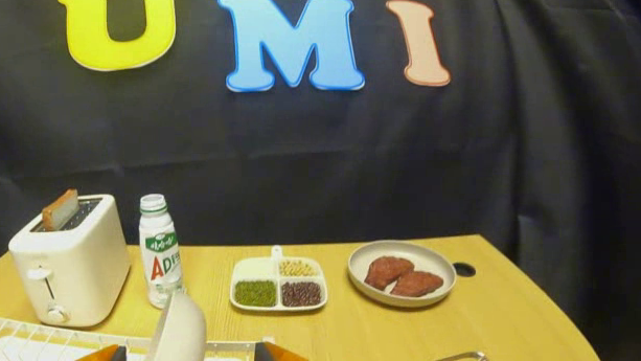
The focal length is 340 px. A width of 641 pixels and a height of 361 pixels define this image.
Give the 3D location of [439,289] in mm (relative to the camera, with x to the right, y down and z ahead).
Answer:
(200, 181, 495)

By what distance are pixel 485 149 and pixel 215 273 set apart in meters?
0.925

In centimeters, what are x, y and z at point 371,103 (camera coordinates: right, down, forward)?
(14.5, -22.9, 88.1)

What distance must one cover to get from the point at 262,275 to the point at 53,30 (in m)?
0.838

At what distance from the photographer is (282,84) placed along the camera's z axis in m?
0.803

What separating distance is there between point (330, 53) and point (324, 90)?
11.5 cm

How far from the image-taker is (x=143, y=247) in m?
0.397

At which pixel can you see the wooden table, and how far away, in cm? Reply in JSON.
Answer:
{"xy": [389, 338], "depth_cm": 39.4}

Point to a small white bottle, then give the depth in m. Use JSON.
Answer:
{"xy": [158, 249], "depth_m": 0.397}

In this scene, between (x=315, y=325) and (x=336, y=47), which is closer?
(x=315, y=325)

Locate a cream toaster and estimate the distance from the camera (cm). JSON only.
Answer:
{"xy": [70, 261], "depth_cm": 32.2}

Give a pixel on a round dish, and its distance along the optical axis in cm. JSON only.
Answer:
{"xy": [402, 272], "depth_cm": 53.3}

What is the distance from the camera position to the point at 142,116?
2.338 feet

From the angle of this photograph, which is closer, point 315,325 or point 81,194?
point 315,325

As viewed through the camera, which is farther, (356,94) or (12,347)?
(356,94)

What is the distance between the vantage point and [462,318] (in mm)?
429

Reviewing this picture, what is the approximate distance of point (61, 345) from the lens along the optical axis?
0.953 ft

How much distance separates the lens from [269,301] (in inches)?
17.64

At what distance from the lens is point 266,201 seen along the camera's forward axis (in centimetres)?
83.7

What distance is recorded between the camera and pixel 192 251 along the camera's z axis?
61.6cm

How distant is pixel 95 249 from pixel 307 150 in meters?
0.573
